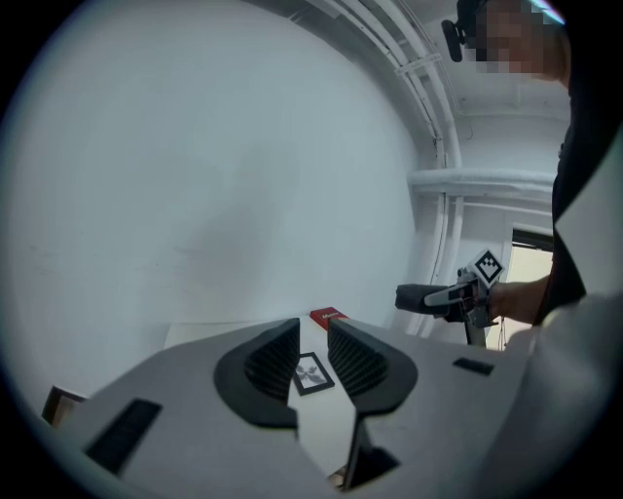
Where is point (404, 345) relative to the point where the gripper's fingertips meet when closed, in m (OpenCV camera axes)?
(0.042, 0.000, -0.046)

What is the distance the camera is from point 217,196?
1.470ft

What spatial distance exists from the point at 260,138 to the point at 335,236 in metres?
0.59

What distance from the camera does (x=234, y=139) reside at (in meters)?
0.43

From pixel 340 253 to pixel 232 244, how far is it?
1.890 ft

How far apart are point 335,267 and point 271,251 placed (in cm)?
40.1

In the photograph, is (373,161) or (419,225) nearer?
(373,161)

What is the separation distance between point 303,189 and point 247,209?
26.6 centimetres

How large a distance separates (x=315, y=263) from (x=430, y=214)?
1.68 m

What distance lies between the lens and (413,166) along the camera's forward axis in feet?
4.40

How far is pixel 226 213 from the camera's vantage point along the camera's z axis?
0.48 m

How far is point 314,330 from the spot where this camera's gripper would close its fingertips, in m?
0.63

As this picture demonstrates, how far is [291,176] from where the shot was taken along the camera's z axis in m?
0.60

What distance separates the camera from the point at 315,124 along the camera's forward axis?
2.001 ft

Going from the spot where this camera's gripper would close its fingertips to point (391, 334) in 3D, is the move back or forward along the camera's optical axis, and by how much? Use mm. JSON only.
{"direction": "back", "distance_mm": 33}

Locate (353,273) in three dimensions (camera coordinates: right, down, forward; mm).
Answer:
(276, 168, 956)

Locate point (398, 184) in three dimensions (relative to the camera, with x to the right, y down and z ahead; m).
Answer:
(0.781, -0.579, 1.162)

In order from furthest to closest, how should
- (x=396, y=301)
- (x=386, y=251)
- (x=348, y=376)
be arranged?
(x=386, y=251) > (x=396, y=301) > (x=348, y=376)

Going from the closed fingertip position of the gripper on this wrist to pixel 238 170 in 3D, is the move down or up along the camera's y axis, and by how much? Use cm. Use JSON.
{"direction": "up", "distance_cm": 34.2}

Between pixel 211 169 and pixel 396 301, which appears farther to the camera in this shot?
pixel 211 169

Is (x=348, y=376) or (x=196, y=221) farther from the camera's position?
(x=196, y=221)

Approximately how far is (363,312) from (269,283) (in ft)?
2.93

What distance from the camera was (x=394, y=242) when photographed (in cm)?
125.7

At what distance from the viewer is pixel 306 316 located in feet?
2.49

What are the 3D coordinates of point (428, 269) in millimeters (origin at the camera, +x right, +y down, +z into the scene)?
(1200, 219, 1278)

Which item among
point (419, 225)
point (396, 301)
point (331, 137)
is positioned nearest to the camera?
point (396, 301)

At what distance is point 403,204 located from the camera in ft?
4.18
